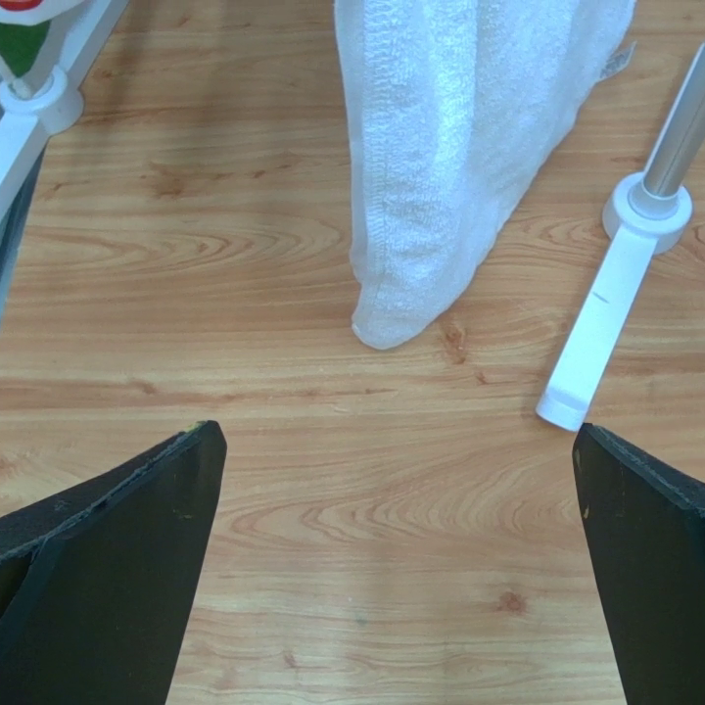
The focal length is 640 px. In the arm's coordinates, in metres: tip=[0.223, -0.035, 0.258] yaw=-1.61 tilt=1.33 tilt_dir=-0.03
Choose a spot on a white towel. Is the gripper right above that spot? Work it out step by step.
White towel: at (446, 84)
Spot straight below the gripper: (407, 576)
Error right in the image ≈ 0.016 m
Error up in the image ≈ 0.157 m
Image right, in the arm's axes = (cos(yaw), sin(yaw)) = (cos(-1.61), sin(-1.61)) = (-0.039, -0.999)
Image up, in the arm's axes = (-sin(yaw), cos(yaw)) = (0.999, -0.039)
Move = error right * image right + error up * image up = 0.016 * (-0.039, -0.999) + 0.157 * (0.999, -0.039) = (0.156, -0.022) m
New position = tip + move = (0.223, -0.035) + (0.156, -0.022) = (0.379, -0.057) m
Distance to move = sqrt(0.156^2 + (-0.022)^2) = 0.158 m
Lined up (within 0.02 m)? 0.158 >= 0.02, so no
